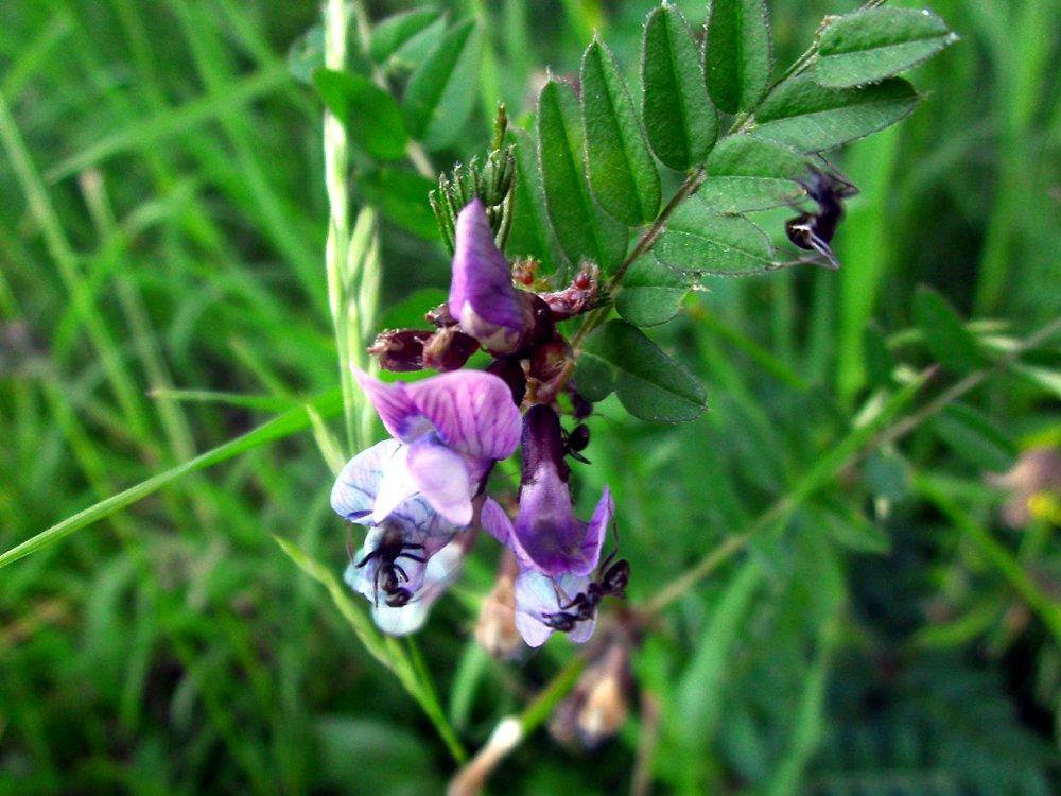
Estimate how far from the lens the purple flower located at (549, 536) is. Report lengths in inches. Roughly is fine. Tell me briefly. 4 inches.
Roughly how long would you say the flower cluster is? Report lengths in inches. Roughly is fine. Tell me briefly. It comes to about 1 inch.
What's the z-distance of the flower cluster from the camera? Report lengths in inches. Roughly is fine. Tell me briefly. That's 3 inches.
